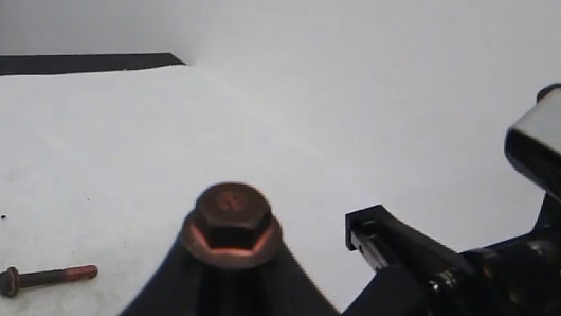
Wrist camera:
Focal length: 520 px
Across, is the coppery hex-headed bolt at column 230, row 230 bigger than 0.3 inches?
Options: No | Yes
Yes
